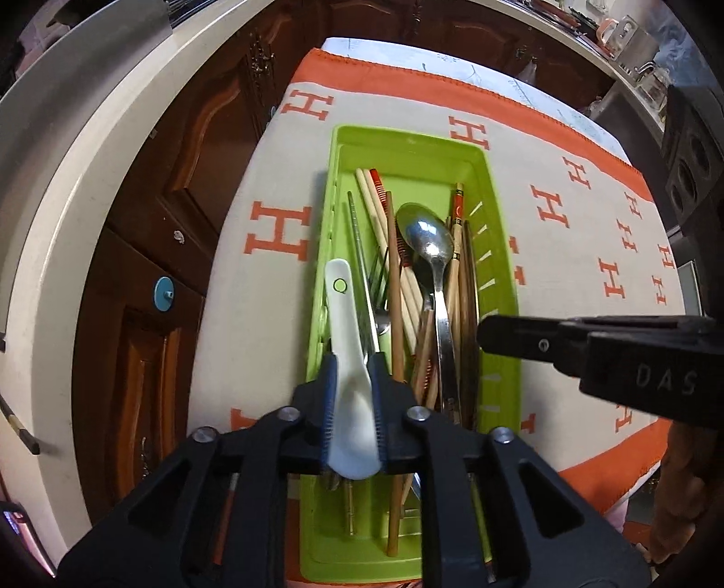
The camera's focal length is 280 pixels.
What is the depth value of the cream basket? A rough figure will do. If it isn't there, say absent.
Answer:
absent
Measure the straight-line distance from the point at x=525, y=234 to the white ceramic spoon at x=347, y=316. A rough figure will do. If it isn't there, say absent.
Answer:
Approximately 7 in.
what depth is the point at x=169, y=202 at
A rough figure will do.
Answer:
9 in or so.
